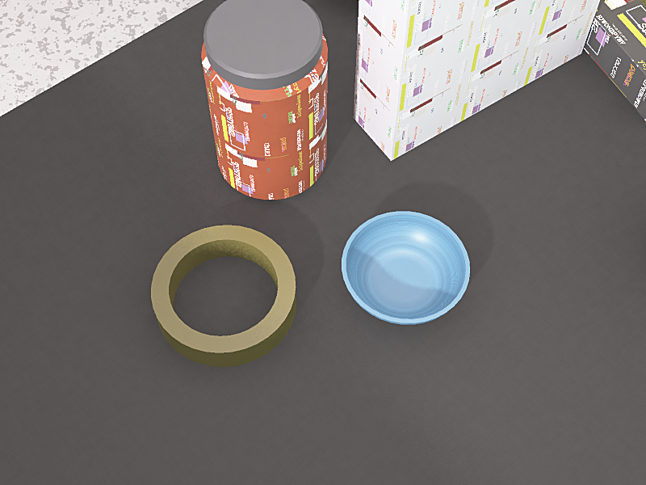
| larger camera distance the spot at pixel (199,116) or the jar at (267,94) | the spot at pixel (199,116) |
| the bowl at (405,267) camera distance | 26.7 in |
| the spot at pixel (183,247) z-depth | 26.1 in |
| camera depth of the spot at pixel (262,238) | 26.2 in |
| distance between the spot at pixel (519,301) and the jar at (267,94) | 9.2 in |
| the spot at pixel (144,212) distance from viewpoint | 27.8 in |
